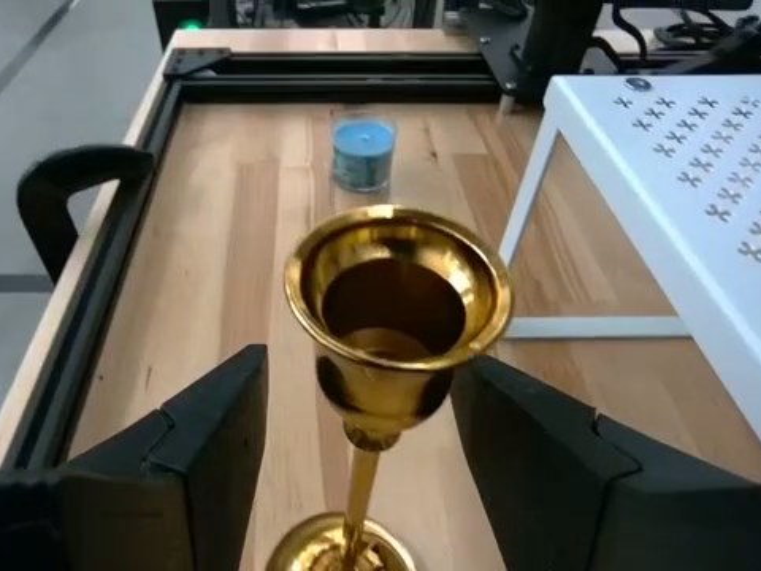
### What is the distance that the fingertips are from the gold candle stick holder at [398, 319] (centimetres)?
approximately 2.0 centimetres

